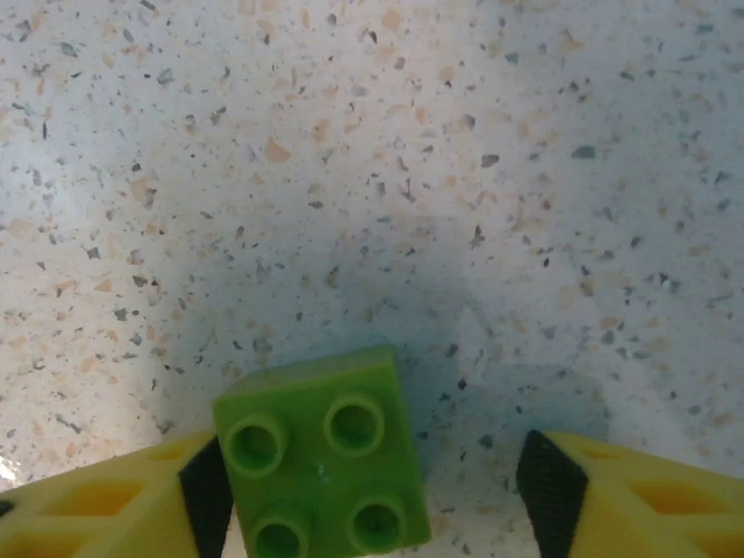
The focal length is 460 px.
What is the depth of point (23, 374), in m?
0.097
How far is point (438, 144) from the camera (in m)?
0.091
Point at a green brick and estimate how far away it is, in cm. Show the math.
Location: (316, 444)
Endpoints: (229, 480), (411, 443)
Apparent size = √((411 - 229)² + (480 - 443)²) = 186 px
Actual size ≈ 3.1 cm
Distance = focal length · actual size / apparent size = 460 · 3.1 / 186 = 7.7 cm
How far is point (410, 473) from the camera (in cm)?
7.4
